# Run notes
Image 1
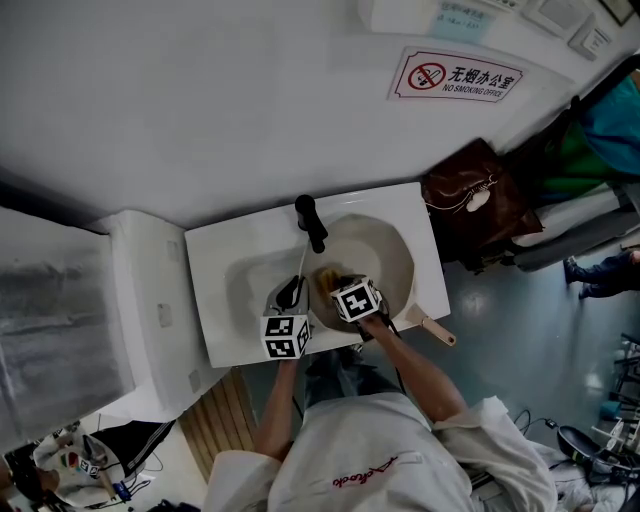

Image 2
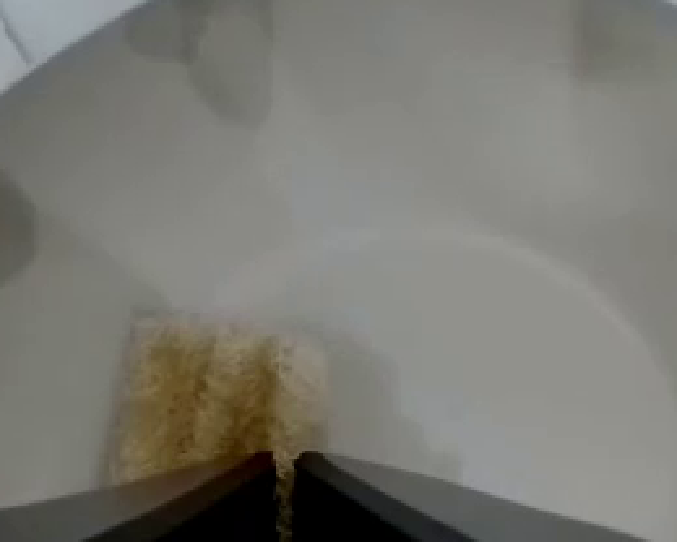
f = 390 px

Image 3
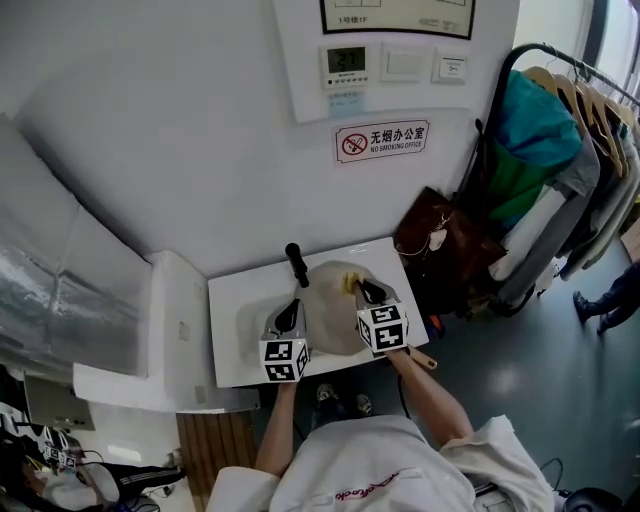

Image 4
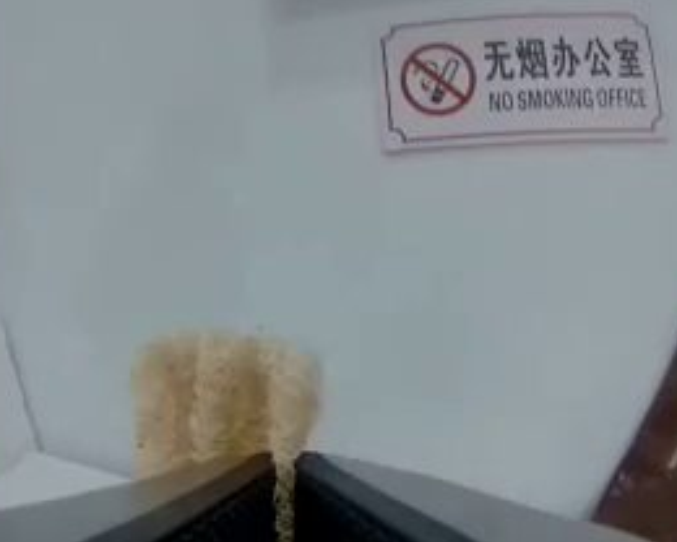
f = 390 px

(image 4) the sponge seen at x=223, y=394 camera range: 113 millimetres.
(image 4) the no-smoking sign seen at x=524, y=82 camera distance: 307 millimetres.
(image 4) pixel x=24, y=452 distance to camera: 458 millimetres.
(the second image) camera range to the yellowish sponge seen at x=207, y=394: 111 millimetres.
